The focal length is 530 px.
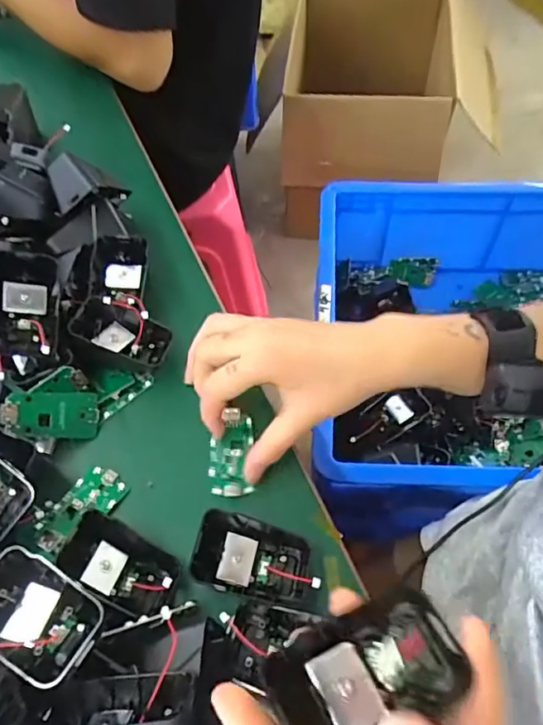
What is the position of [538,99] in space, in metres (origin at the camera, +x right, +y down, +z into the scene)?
(0.885, -0.868, 1.845)

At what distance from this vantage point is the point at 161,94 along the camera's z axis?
0.715 m

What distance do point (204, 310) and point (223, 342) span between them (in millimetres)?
91

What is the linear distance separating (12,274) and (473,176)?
1713mm

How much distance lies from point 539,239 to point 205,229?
0.497m

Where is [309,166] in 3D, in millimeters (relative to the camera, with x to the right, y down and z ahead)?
(84, -437, 1231)

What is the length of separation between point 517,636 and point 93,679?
0.891 ft

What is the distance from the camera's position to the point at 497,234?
721 mm

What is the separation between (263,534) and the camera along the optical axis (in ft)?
1.038

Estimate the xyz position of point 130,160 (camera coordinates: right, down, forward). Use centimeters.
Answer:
(-14.5, -20.5, 55.6)

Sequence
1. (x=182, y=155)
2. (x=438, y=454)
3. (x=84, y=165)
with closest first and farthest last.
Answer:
(x=84, y=165), (x=438, y=454), (x=182, y=155)

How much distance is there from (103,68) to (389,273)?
1.442 feet

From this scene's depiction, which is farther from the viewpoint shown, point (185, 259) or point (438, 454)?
point (438, 454)

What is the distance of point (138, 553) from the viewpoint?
1.031 ft

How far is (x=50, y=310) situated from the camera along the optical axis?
0.378 meters

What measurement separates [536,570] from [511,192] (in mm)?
492

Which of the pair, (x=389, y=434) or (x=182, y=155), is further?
(x=182, y=155)

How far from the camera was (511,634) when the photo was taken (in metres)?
0.347

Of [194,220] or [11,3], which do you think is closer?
[11,3]

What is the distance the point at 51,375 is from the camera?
0.355m

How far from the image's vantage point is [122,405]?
0.387m

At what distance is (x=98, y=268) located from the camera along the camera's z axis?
0.426 meters

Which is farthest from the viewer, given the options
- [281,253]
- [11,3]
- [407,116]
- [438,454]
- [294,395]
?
[281,253]
